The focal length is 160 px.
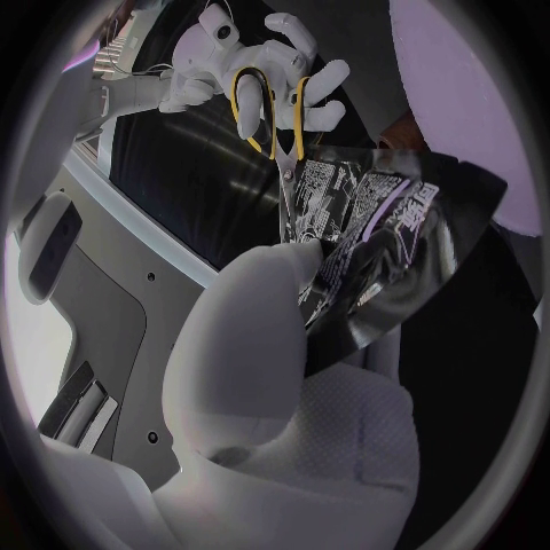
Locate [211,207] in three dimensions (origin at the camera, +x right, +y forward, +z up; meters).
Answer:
(-0.587, 1.274, 0.486)

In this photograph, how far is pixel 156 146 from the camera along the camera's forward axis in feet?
3.02

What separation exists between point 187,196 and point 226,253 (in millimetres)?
606

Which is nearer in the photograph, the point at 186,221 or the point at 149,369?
the point at 149,369

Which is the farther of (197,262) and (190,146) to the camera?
(197,262)

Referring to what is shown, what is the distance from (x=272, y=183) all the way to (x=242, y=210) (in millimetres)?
320

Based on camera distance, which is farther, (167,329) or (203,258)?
(203,258)

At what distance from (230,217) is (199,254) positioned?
0.57m

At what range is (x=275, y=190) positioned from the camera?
1.16m

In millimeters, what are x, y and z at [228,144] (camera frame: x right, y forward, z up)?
(-362, 977, 782)

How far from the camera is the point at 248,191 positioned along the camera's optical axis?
118.5cm

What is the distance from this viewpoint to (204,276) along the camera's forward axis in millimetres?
1556

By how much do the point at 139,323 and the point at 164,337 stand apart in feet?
0.78

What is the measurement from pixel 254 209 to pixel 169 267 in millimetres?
948

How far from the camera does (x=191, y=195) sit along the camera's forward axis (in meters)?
1.20

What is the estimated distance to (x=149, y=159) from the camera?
3.218ft

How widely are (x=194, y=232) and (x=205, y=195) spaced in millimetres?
372

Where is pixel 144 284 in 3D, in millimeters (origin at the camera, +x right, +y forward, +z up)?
(-1175, 1091, -64)

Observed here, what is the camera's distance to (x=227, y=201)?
1234mm

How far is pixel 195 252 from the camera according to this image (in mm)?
1571

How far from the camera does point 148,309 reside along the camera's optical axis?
1049 millimetres
